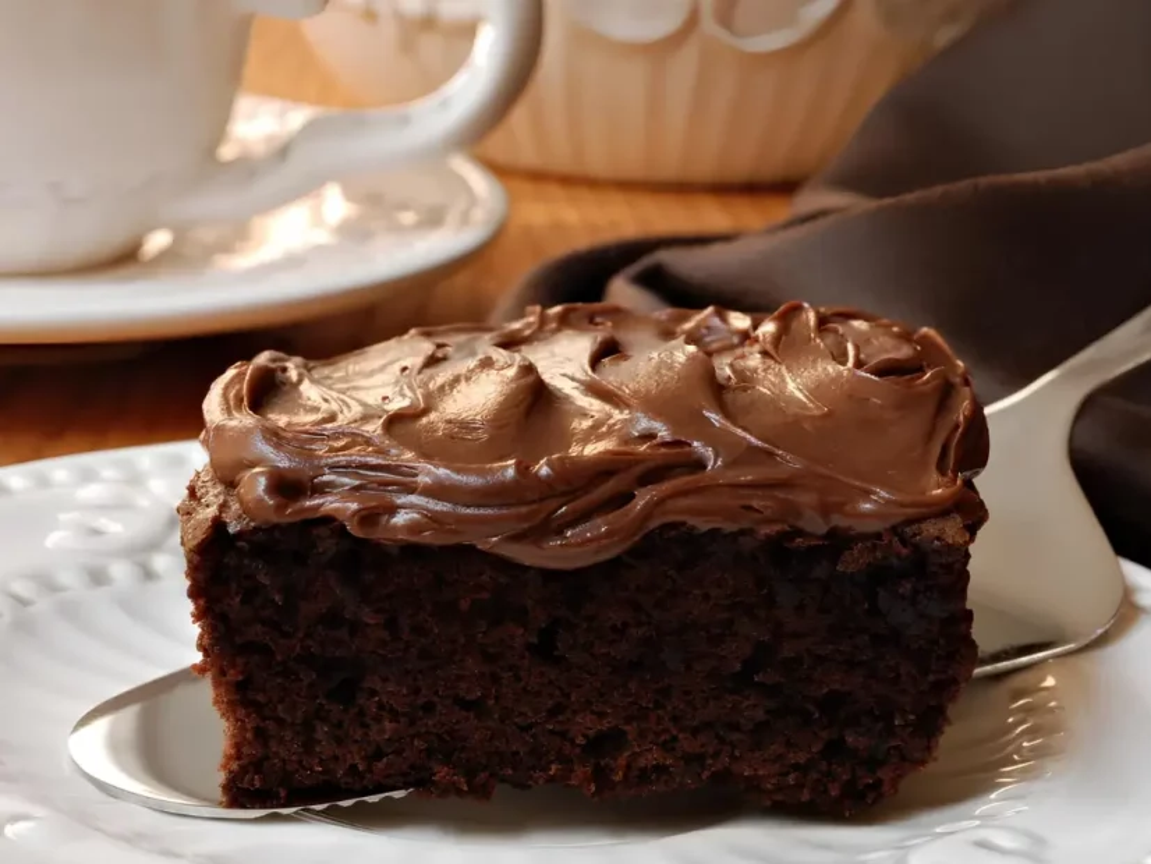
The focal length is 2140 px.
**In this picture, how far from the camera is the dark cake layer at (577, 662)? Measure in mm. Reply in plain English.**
From the viewpoint of this photo, the dark cake layer at (577, 662) is 245 millimetres away.

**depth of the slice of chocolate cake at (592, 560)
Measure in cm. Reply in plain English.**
The slice of chocolate cake at (592, 560) lies at roughly 23.5 centimetres from the camera.

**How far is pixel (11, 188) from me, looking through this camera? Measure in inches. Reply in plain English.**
Pixel (11, 188) sits 12.6 inches from the camera.

